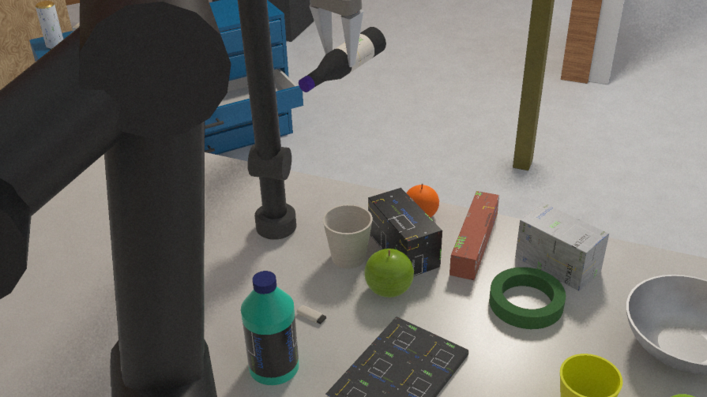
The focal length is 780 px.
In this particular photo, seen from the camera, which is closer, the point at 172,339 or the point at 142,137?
the point at 142,137

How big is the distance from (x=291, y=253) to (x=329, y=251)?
0.061 meters

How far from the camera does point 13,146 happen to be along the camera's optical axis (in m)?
0.554

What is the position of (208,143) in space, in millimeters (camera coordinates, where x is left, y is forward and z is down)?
(485, 2625, -186)

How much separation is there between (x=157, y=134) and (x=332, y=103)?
2373mm

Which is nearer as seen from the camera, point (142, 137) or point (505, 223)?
point (142, 137)

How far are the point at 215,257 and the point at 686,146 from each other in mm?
1963

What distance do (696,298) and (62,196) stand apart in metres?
1.078

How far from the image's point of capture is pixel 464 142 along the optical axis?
2713mm

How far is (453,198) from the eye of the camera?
244.3cm

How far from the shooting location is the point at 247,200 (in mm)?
1401

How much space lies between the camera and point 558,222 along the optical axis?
47.60 inches

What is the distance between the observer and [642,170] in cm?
255.2

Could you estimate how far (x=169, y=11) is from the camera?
554mm

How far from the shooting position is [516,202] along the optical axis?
7.938 feet

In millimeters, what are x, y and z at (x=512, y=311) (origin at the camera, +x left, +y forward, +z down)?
(-228, 1125, 162)
